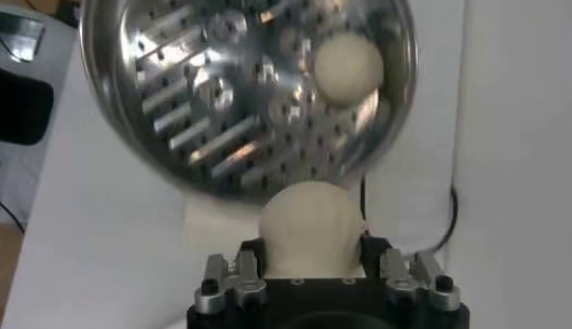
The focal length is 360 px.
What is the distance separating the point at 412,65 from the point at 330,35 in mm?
99

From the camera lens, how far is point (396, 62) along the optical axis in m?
0.359

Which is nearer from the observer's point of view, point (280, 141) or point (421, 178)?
point (280, 141)

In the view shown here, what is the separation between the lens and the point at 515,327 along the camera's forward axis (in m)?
0.547

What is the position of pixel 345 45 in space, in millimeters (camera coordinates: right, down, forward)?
(62, -123, 365)

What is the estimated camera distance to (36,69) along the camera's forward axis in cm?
97.4

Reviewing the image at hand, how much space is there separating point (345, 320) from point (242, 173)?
0.819ft

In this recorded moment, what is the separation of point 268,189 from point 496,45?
1.670 ft

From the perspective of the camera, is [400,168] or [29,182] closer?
[400,168]

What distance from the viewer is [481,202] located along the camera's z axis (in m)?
0.564

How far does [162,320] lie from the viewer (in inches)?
18.69

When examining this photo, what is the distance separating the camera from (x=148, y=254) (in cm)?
48.2

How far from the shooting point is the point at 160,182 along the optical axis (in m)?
0.496

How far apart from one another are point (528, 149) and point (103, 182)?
671 millimetres

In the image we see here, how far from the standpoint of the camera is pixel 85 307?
18.22 inches

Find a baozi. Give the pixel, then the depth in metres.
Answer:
(310, 229), 0.216 metres

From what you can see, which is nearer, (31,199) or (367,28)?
(367,28)

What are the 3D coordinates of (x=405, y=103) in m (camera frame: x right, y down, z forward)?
(0.113, -0.058, 0.331)
